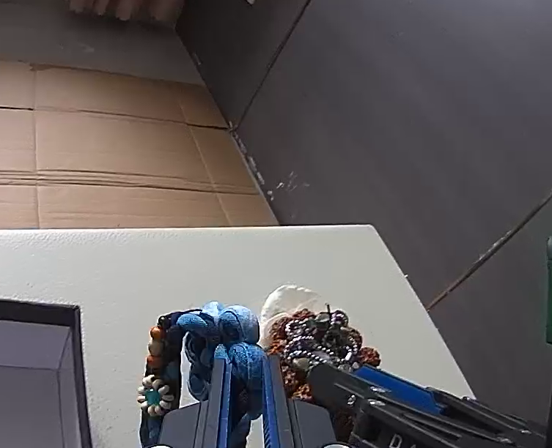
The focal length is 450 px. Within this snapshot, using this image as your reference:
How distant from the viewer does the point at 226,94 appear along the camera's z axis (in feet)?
4.400

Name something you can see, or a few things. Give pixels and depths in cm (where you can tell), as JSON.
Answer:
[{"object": "blue knotted bracelet", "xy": [224, 345]}, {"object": "dark wall panel", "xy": [499, 45], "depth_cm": 65.3}]

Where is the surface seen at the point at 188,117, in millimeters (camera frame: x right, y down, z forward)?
(-250, -310, 1259)

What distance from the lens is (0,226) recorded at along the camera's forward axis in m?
0.721

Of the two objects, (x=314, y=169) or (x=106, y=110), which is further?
(x=106, y=110)

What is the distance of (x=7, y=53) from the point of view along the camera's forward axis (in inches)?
42.53

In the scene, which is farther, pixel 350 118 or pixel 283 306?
pixel 350 118

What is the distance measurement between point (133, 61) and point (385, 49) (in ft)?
2.808

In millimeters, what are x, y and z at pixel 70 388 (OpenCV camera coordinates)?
(-77, 62, 149)

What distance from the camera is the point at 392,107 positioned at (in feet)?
2.766

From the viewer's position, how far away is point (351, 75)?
93.3 centimetres

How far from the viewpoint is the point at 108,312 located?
23.2cm

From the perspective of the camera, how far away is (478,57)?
690mm

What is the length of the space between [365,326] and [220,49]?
126.5 centimetres

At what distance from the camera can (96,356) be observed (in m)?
0.210

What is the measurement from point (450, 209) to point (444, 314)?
0.594 feet

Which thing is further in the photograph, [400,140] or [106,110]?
[106,110]

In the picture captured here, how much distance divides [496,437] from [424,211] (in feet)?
2.205
